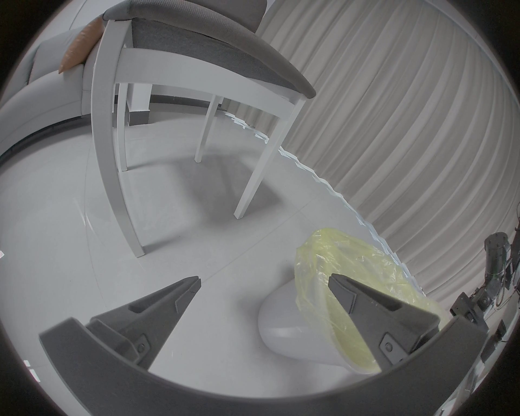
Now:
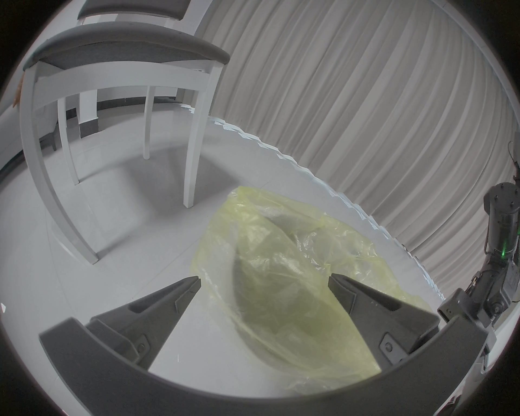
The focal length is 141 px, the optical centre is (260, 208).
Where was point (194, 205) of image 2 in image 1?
[243, 217]
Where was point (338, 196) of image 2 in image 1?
[365, 226]
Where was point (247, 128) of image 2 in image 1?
[287, 146]
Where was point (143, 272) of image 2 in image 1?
[192, 274]
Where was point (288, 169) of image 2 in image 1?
[323, 193]
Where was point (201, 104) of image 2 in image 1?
[281, 131]
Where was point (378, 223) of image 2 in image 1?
[400, 260]
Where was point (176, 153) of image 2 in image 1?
[224, 162]
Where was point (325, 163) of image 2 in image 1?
[358, 193]
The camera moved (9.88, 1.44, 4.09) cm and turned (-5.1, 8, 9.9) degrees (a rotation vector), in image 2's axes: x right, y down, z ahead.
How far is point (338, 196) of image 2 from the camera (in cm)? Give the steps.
Same point in image 1: (365, 226)
Lens distortion: too large to triangulate
Depth by eye ≈ 117.1 cm
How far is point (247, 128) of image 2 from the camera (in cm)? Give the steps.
Same point in image 1: (287, 146)
Lens distortion: too large to triangulate
Depth by eye ≈ 126.5 cm
